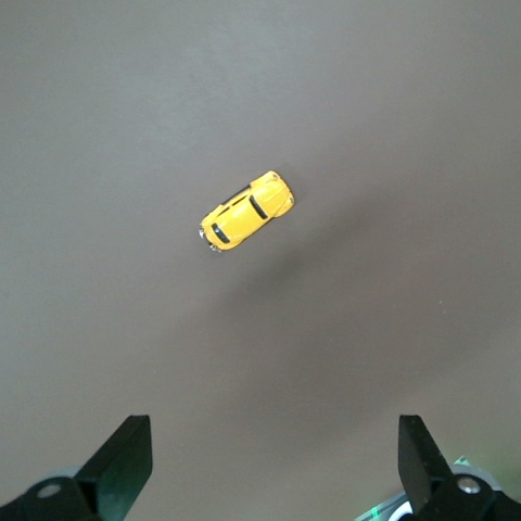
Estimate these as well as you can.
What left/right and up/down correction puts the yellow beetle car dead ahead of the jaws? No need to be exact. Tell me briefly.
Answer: About 0.05 m to the left and 0.09 m up.
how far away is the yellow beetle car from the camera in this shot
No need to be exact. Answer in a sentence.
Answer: I'd estimate 0.45 m.
